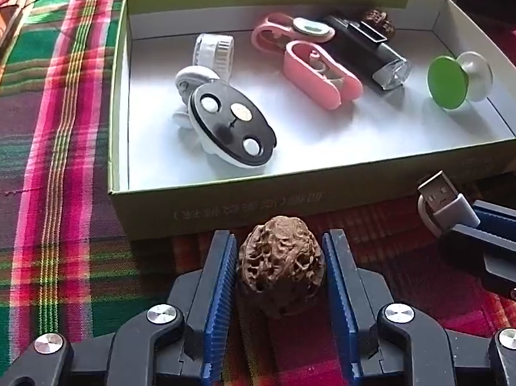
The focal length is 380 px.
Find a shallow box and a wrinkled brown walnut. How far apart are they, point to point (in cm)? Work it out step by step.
Shallow box: pixel (321, 172), depth ≈ 13.8 cm
Wrinkled brown walnut: pixel (283, 263), depth ≈ 10.0 cm
Difference in the image plane ≈ 2.6 cm
Depth difference = 13.8 − 10.0 = 3.8 cm
Distance = √(difference in the image plane² + depth difference²) = √(2.6² + 3.8²) = 4.6 cm
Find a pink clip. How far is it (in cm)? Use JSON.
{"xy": [317, 75], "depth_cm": 20.1}
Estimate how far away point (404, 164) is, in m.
0.150
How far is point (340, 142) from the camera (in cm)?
19.6
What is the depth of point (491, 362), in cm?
6.1
